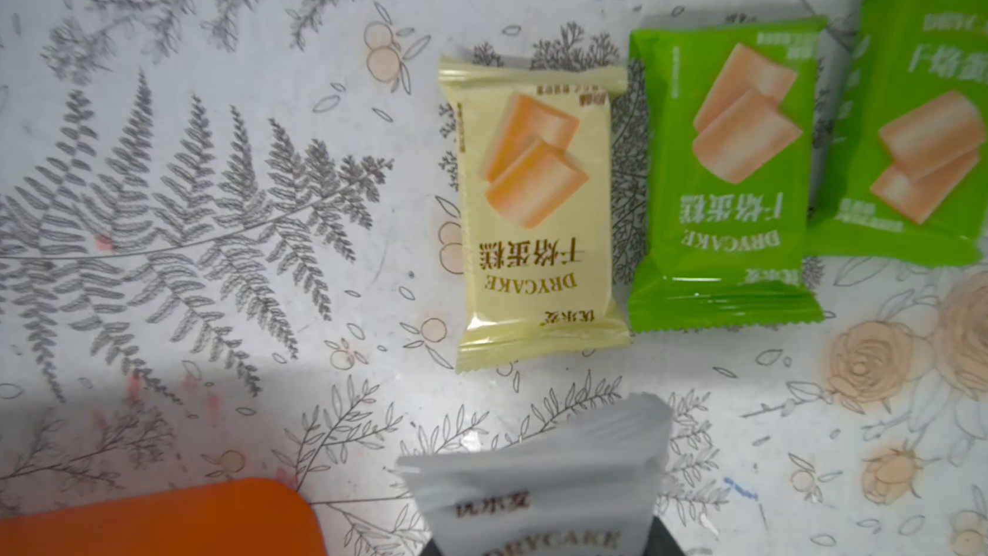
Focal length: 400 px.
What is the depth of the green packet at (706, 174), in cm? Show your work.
Actual span: about 4.4 cm
Edges: (649, 174), (809, 175)
Span in the image = sqrt((809 - 649)^2 + (175 - 174)^2) = 160 px
Depth = focal length * actual span / span in the image = 400 * 4.4 / 160 = 11.0 cm
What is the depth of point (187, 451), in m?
0.14
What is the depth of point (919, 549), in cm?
14.2
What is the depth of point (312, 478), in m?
0.14
